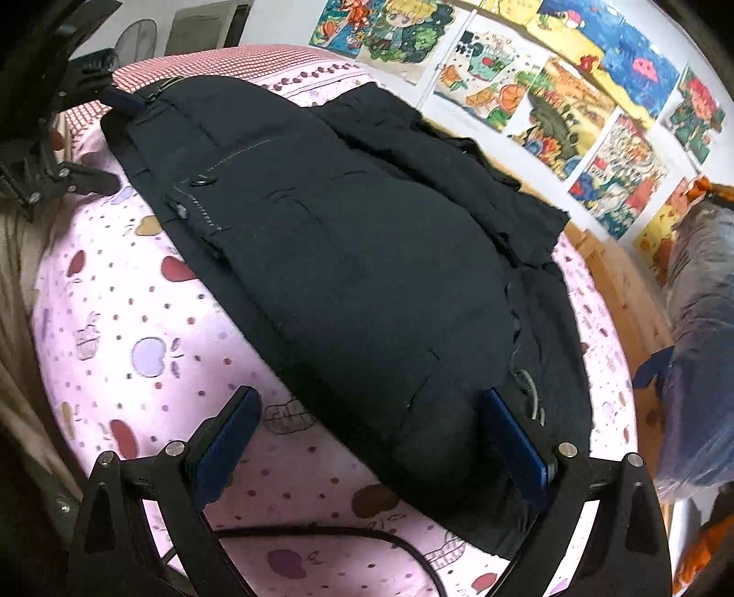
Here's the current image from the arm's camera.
### Does the spot at column 332, row 77 or the spot at column 535, row 242 sit farther from the camera?
A) the spot at column 332, row 77 B) the spot at column 535, row 242
A

### Is the spot at column 520, row 126 nearer the camera than the spot at column 439, row 476, or is it the reverse?
A) the spot at column 520, row 126 B) the spot at column 439, row 476
B

### Which is farther out, the spot at column 404, row 133 or the spot at column 398, row 526?
A) the spot at column 398, row 526 B) the spot at column 404, row 133
B

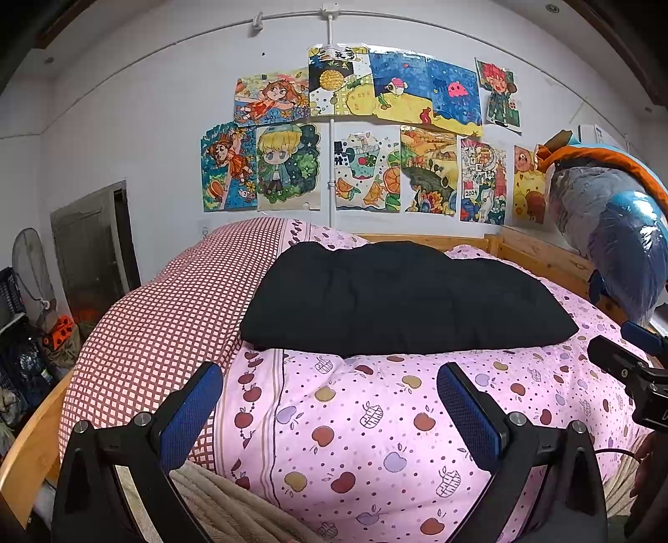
### Does the spot at column 360, row 278 or the spot at column 502, row 343 sit farther from the camera?
A) the spot at column 502, row 343 B) the spot at column 360, row 278
B

### Is the spot at column 123, row 358 nearer the camera than the spot at column 396, row 124, or is it the reverse?
A) the spot at column 123, row 358 B) the spot at column 396, row 124
A

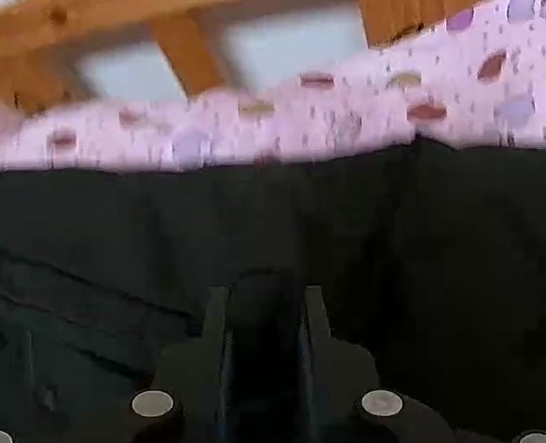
### Does the spot at column 328, row 384 or the spot at column 122, row 319 sit farther from the camera?
A) the spot at column 328, row 384 B) the spot at column 122, row 319
B

### Is the spot at column 402, row 9 nearer the camera than the spot at column 169, row 287, or is it the reverse?
A) the spot at column 169, row 287 B) the spot at column 402, row 9
A

